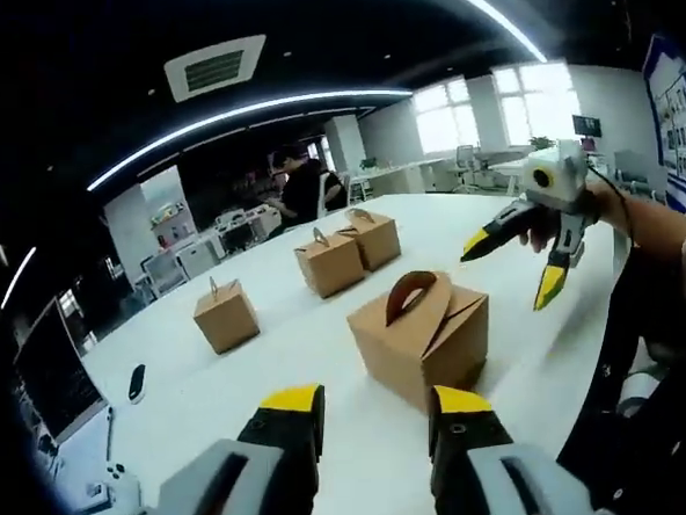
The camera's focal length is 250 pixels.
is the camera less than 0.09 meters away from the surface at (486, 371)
no
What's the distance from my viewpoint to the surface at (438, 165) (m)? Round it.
4.48 meters
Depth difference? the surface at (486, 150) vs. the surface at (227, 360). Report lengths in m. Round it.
3.55 meters
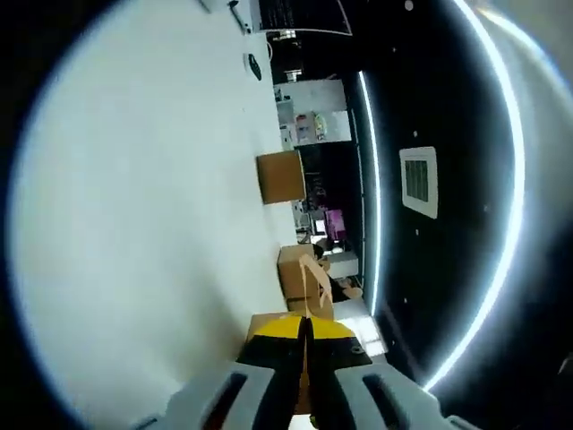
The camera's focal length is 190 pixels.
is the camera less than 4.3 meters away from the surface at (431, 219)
yes
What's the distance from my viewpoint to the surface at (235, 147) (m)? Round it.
0.22 meters
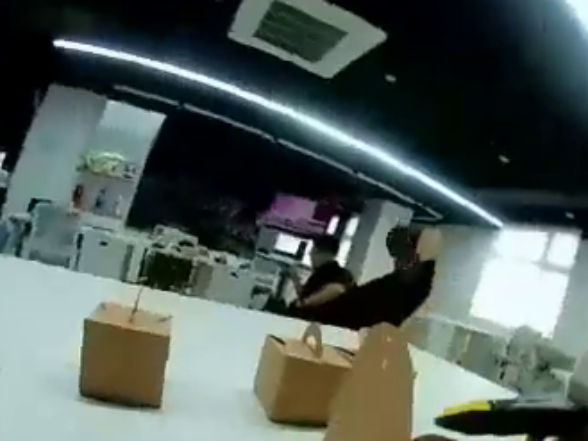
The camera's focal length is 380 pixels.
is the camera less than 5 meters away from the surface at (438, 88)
yes
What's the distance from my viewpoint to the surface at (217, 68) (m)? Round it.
3.67 meters
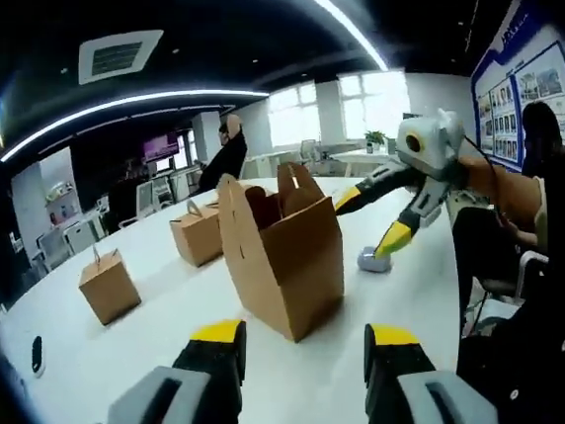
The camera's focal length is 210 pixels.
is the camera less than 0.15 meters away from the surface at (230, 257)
no
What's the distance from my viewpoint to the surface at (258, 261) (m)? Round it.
0.17 meters
